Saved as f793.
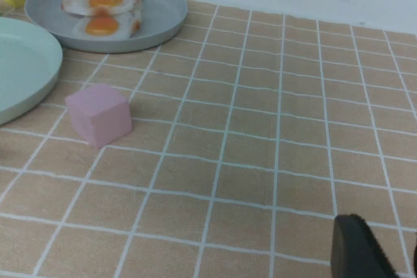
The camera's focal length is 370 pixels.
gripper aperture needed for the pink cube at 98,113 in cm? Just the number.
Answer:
5.2
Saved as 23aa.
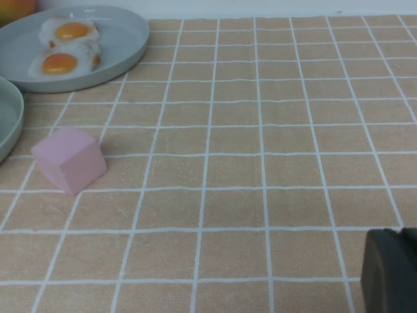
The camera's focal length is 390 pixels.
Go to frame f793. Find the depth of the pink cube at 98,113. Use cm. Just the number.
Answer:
28.4
